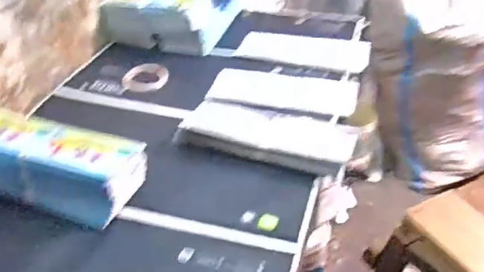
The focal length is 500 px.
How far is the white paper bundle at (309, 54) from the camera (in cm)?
124.5
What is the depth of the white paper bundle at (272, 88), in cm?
109.8
